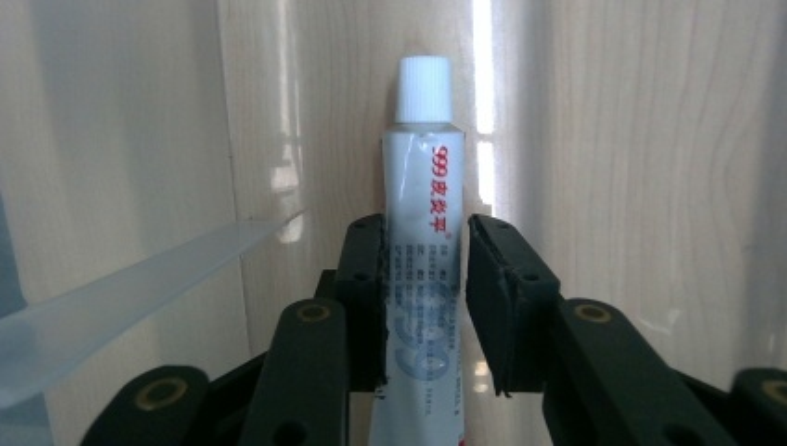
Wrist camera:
Hey, how wide's the ribbed white cap? Tell me briefly. Answer: Approximately 0.011 metres.
distance from camera to the ribbed white cap? Tell me briefly. Answer: Roughly 0.088 metres.
What's the z-distance of the white-capped ointment tube from the camera? Tell me briefly. Answer: It's roughly 0.092 metres from the lens.
